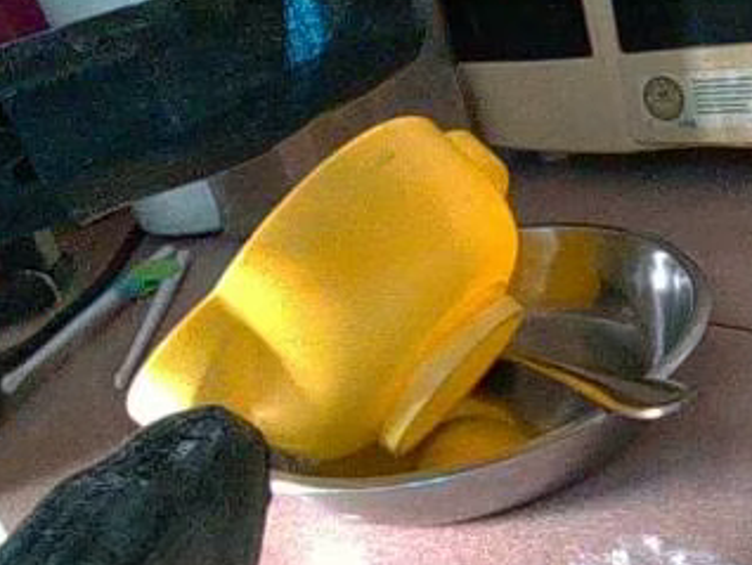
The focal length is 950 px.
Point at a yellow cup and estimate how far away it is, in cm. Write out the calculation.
Position in the image: (346, 289)
Edge pixels: (251, 234), (458, 411)
Apparent size = √((458 - 251)² + (411 - 234)²) = 272 px
Actual size ≈ 7.4 cm
Depth = focal length · actual size / apparent size = 950 · 7.4 / 272 = 25.8 cm
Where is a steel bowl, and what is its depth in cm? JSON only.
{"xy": [632, 310], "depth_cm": 32.2}
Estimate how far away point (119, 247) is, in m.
0.550
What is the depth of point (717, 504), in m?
0.246
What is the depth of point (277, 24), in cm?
15.7
